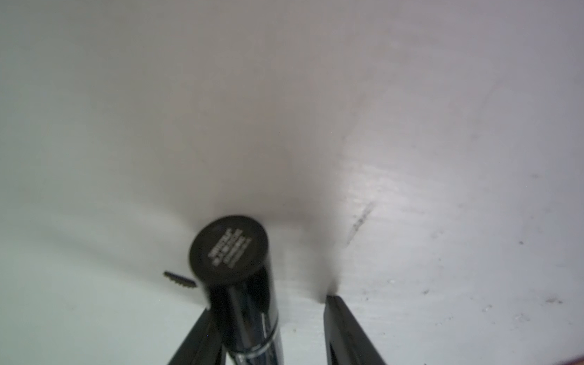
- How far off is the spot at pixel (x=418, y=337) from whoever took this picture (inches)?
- 4.8 in
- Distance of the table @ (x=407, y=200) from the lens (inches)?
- 2.5 in
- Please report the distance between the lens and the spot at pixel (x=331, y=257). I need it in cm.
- 7.7 cm
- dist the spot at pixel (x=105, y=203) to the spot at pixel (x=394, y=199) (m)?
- 0.074 m
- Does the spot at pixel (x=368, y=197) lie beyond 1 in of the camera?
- Yes
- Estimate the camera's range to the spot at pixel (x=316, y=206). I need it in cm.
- 6.3 cm
